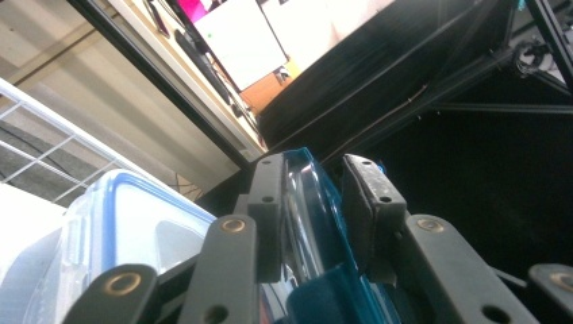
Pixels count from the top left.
**How far does the camera sit from the point at (539,185), in centimeters? Leave out the unit.**
106.0

**Which one is more distant from the lens: the point at (331,266) or the point at (427,204)?**
point at (427,204)

**Camera-to-point at (160,57) range, in centimeters? Leave out the unit.**
114.6

**closest to cam between the point at (426,173) and the point at (218,89)?**
point at (426,173)

